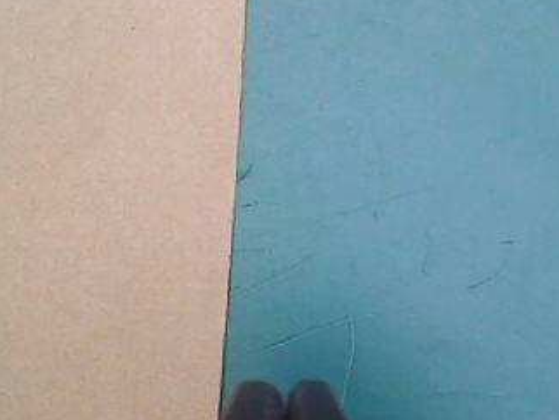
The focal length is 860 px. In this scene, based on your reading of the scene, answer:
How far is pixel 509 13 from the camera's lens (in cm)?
28.8

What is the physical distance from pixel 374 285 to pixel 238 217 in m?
0.049

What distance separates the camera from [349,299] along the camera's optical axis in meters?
0.275

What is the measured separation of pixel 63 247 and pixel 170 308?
41mm

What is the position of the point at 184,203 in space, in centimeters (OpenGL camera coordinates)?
(-3.1, 0.2, -28.1)

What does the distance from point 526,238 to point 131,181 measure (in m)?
0.130

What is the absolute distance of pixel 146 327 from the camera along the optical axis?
0.275 m

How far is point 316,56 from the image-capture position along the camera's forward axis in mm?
289

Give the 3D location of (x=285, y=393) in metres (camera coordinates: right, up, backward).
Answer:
(0.002, -0.056, -0.261)

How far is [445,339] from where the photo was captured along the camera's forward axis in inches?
10.68

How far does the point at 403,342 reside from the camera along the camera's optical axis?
0.272 meters

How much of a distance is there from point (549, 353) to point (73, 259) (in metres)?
0.155

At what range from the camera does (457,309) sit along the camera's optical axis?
273mm

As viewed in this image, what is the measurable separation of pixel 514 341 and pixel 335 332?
0.056 meters

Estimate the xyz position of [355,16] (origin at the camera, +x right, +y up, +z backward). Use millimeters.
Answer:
(25, 65, -290)

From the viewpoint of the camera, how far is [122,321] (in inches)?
10.85

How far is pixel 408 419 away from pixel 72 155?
139 millimetres

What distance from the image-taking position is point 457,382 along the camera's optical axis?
26.9 centimetres
